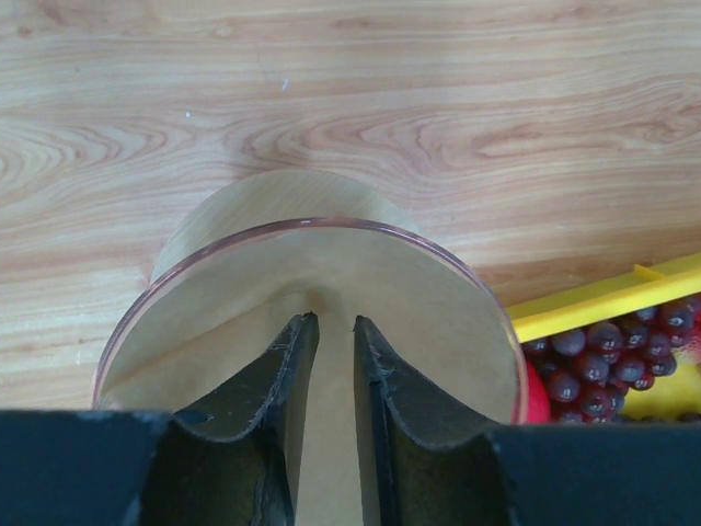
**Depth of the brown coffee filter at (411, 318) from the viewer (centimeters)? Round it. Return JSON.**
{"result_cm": 14}

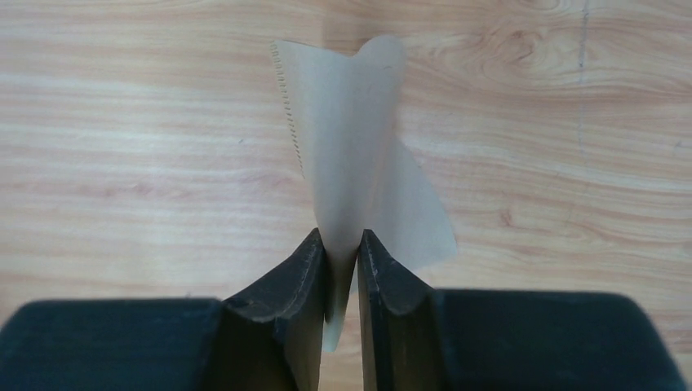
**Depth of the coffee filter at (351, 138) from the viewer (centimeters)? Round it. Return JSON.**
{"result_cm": 15}

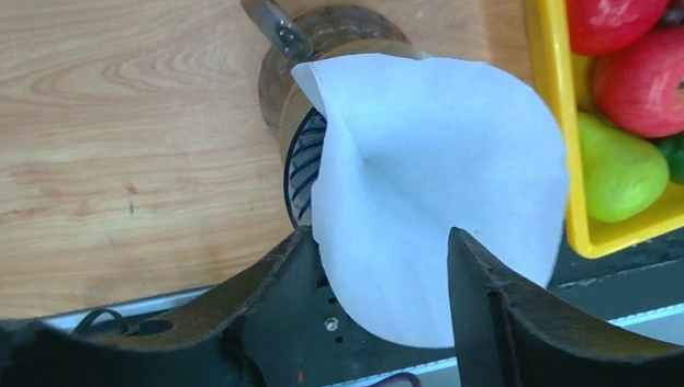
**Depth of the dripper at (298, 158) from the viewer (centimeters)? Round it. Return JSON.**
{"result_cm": 18}

